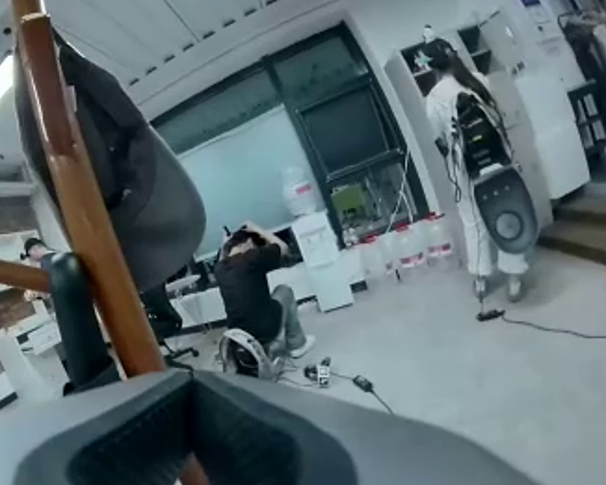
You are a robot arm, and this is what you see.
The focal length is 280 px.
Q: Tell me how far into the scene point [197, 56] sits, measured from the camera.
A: Around 2.06 m.
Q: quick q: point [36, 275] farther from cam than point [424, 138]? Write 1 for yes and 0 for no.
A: 0
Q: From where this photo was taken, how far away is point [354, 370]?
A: Somewhere near 1.49 m.
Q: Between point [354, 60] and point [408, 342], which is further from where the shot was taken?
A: Point [354, 60] is further.
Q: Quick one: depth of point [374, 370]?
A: Its depth is about 1.45 m.
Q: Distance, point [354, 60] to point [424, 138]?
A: I'd say 1.03 m.
